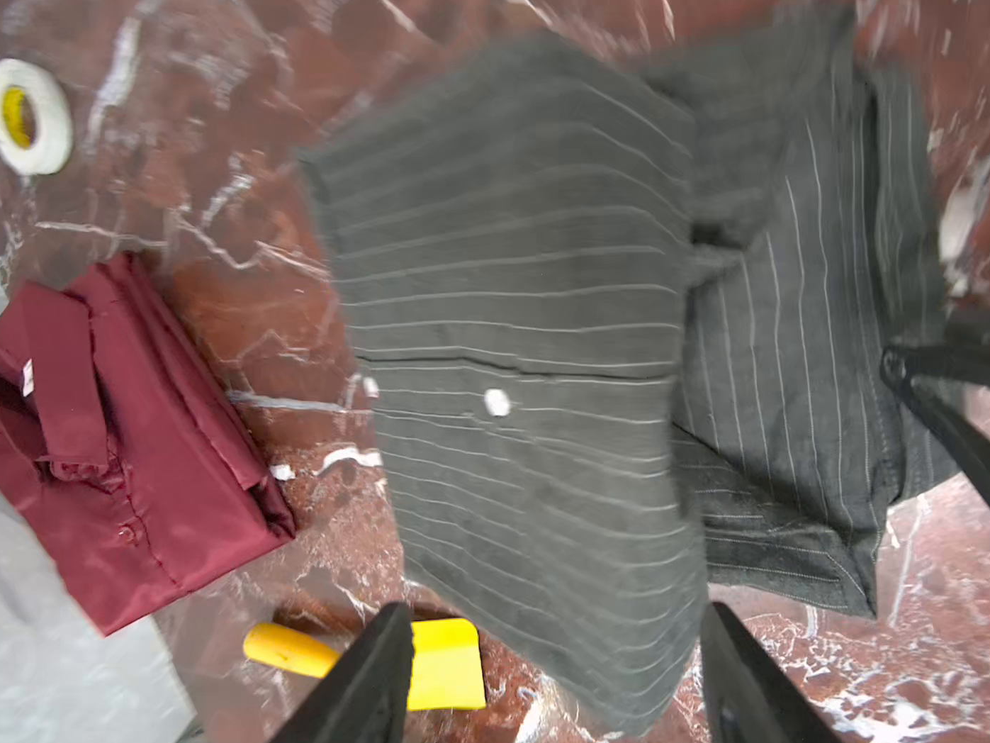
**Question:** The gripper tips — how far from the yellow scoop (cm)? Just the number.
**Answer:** 28.6

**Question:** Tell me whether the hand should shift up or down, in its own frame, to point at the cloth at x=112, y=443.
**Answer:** down

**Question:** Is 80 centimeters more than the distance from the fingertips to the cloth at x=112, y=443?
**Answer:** yes

